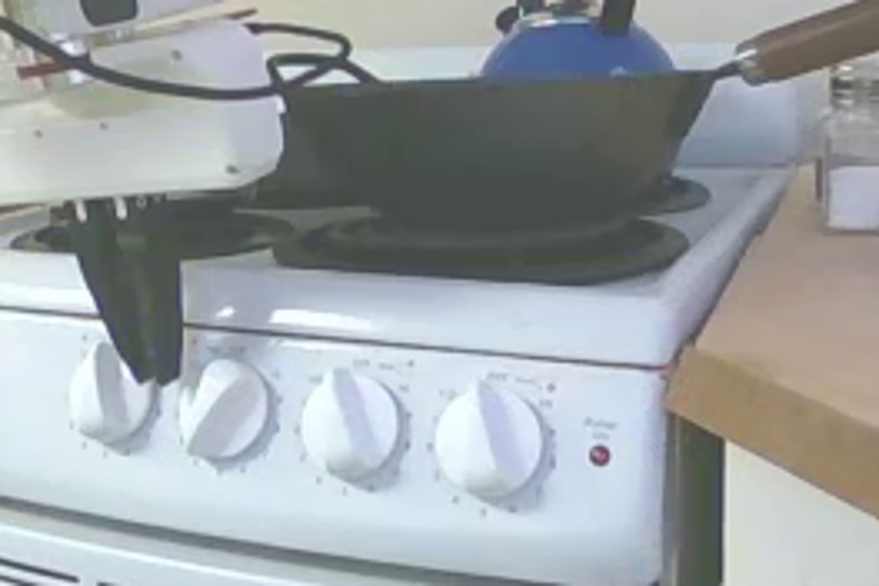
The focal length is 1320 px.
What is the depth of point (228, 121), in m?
0.574
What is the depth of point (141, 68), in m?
0.594
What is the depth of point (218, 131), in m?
0.576
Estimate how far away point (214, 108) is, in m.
0.573
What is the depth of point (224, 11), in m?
0.604
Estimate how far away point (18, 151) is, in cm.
66.2
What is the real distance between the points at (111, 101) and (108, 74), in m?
0.016
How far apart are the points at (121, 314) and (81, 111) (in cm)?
10.5
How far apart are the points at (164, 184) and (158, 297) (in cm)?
7.1
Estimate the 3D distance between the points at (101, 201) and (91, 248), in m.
0.025
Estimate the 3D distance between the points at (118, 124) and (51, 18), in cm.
5.9
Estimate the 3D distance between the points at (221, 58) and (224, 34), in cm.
1.5
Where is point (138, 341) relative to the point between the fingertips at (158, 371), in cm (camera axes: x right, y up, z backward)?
-0.9, 1.7, 1.3
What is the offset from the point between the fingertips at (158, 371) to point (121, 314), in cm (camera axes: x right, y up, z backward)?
-1.7, 3.0, 1.1
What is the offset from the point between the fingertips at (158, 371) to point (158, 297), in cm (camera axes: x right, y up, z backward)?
0.1, 3.9, 1.9
